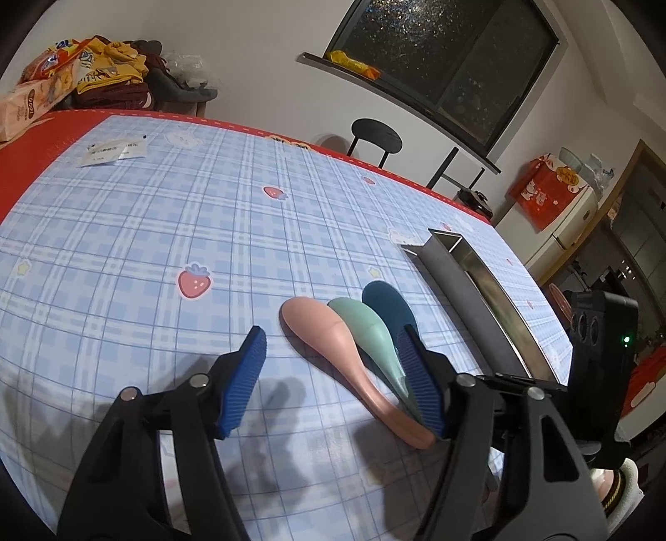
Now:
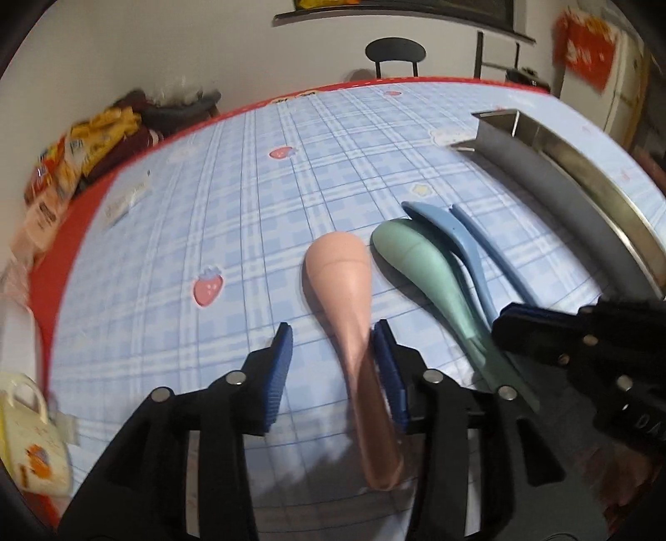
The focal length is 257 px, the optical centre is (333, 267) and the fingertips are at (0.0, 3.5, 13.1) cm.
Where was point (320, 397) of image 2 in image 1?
[289, 400]
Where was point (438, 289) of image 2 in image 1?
[384, 357]
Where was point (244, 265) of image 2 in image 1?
[232, 277]
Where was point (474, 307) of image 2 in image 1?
[402, 371]
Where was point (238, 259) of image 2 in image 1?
[227, 270]
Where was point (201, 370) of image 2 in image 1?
[178, 355]
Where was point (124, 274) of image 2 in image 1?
[97, 224]
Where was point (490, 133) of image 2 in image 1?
[436, 248]
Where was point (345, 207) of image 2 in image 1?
[319, 264]
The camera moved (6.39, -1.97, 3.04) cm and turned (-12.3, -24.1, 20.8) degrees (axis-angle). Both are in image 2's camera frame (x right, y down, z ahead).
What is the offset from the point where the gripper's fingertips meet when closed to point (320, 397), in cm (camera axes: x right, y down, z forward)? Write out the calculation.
In image 1: (289, 400)
Lens distortion: large, but it mostly cancels out here
Corrected for the turn = (289, 400) rotated by (12.3, 24.1, -20.8) degrees = (436, 329)
Shift in x = 436 − 320 = 116 px
Pixels from centre = 436 − 333 = 103 px
Depth = (focal length × move right − pixels from centre × move ahead) / shift = (257 × 6.39 − 103 × 3.04) / 116 = (1642.23 − 313.12) / 116 = 1329.11 / 116 = 11.5 cm
Right of the camera ≈ -0.6 cm
Down from the camera ≈ 6.5 cm
From the fingertips = (right, down, depth) − fingertips = (-0.6, 6.5, 11.5) − (0.0, 3.5, 13.1) = (-0.6, 3.0, -1.6) cm
Between the fingers? no
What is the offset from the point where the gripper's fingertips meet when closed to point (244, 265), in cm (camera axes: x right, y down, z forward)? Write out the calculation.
In image 1: (232, 277)
Lens distortion: small
Corrected for the turn = (232, 277) rotated by (12.3, 24.1, -20.8) degrees = (342, 237)
Shift in x = 342 − 244 = 98 px
Pixels from centre = 342 − 333 = 9 px
Depth = (focal length × move right − pixels from centre × move ahead) / shift = (257 × 6.39 − 9 × 3.04) / 98 = (1642.23 − 27.36) / 98 = 1614.87 / 98 = 16.5 cm
Right of the camera ≈ -5.9 cm
Down from the camera ≈ -0.1 cm
From the fingertips = (right, down, depth) − fingertips = (-5.9, -0.1, 16.5) − (0.0, 3.5, 13.1) = (-5.9, -3.6, 3.4) cm
Between the fingers? no
